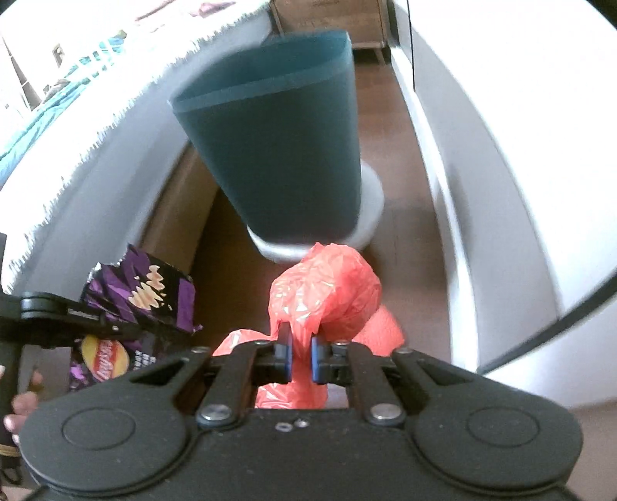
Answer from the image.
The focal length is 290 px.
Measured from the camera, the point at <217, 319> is 66.2 cm away.
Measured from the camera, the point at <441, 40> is 35.4 cm away.
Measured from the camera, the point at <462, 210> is 44.1 cm away.
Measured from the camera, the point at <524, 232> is 21.4 cm away.
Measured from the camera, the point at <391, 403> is 5.9 cm away.
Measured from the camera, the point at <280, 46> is 35.9 cm away.
